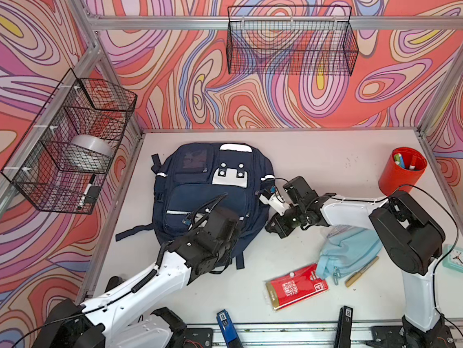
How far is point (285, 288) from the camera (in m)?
0.828
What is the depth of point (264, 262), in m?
0.886
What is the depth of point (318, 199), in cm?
76.9
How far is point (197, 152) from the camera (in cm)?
105.4
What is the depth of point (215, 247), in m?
0.640
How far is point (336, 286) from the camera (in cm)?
83.8
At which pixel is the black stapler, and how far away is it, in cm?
(343, 330), 74.4 cm
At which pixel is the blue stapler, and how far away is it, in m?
(224, 318), 0.752 m
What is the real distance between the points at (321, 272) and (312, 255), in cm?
8.1
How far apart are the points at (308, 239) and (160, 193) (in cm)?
49.3
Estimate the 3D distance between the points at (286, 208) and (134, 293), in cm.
49.8
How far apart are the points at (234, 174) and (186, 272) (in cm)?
45.5
